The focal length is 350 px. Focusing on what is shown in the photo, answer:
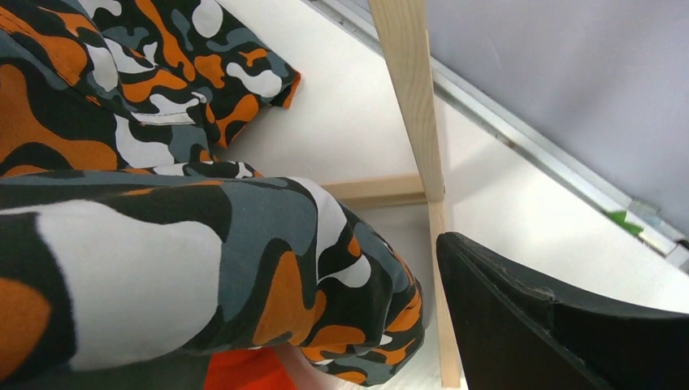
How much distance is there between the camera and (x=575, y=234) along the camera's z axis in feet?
0.817

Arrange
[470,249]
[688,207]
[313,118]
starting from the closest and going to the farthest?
1. [470,249]
2. [688,207]
3. [313,118]

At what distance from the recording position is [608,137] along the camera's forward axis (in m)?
0.257

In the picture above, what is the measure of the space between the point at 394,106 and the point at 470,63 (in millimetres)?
84

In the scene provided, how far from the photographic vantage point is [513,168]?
0.897 ft

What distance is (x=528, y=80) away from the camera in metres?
0.281

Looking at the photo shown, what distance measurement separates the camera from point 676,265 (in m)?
0.231

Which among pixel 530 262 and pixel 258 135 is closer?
pixel 530 262

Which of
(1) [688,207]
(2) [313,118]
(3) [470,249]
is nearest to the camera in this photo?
(3) [470,249]

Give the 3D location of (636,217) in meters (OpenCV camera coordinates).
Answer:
(0.216, 0.017, 0.253)

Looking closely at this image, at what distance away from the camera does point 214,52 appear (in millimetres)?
359

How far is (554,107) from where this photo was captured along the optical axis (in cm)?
27.9

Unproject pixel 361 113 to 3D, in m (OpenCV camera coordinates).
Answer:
(0.019, -0.074, 0.324)

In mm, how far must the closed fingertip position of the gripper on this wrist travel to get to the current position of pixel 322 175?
173

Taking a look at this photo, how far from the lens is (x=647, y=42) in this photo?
0.187 meters

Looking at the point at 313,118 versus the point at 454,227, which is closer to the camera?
the point at 454,227

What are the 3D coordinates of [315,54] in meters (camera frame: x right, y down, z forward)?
(-0.027, -0.141, 0.356)

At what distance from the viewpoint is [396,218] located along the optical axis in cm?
28.9

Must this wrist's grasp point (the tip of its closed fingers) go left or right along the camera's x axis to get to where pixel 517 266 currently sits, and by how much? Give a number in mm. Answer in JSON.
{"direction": "right", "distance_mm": 53}

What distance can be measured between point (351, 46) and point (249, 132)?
13.2 centimetres

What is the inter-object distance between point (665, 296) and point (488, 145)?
0.500 ft

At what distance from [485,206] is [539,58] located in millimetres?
115

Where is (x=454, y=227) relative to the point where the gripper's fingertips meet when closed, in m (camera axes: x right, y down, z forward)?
(0.090, 0.009, 0.124)

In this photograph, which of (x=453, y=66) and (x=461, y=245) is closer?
(x=461, y=245)

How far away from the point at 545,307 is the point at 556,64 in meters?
0.235

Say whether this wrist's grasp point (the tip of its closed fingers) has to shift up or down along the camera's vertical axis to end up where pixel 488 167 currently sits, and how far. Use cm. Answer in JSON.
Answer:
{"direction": "up", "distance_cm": 3.9}

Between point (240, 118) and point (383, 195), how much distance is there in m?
0.163
